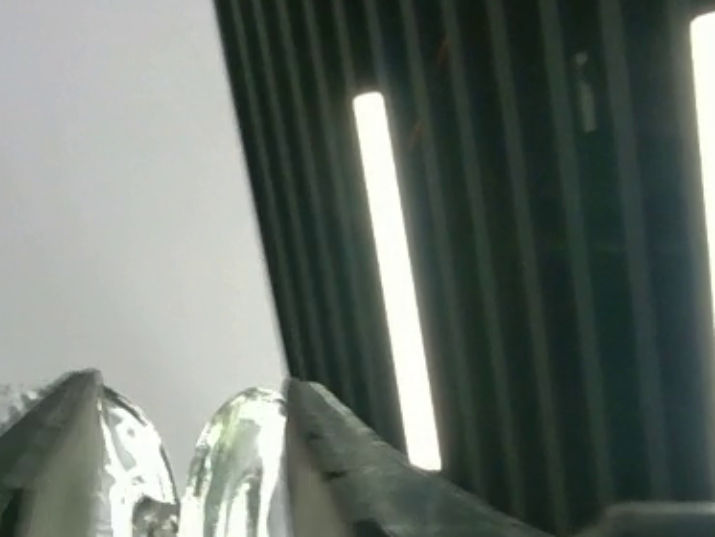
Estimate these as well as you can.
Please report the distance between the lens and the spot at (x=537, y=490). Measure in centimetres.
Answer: 236.5 centimetres
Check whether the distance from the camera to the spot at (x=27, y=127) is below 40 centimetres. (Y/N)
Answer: N
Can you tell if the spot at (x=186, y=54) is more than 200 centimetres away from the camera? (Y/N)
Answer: N
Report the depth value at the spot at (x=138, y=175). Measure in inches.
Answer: 33.3 inches
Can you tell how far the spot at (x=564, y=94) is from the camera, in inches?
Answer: 80.7 inches
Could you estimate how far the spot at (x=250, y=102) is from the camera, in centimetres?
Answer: 304.3 centimetres
